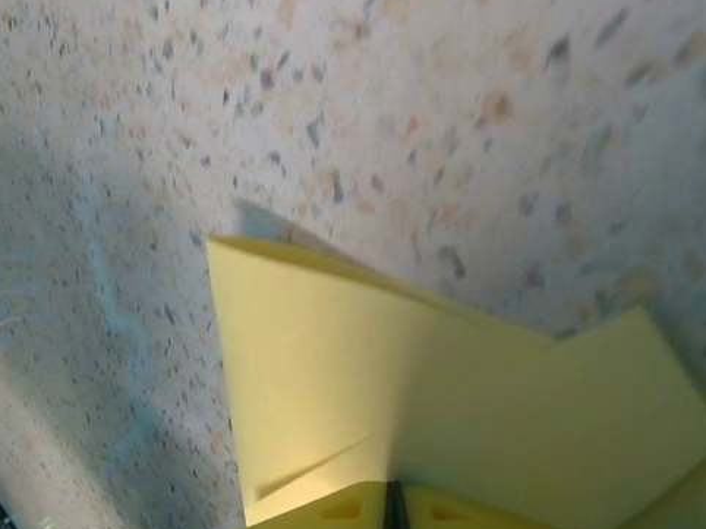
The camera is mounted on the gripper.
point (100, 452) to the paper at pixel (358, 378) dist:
0.157 m
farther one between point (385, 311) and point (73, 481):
point (73, 481)
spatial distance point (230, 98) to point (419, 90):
0.040 m
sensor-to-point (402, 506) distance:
0.077 m
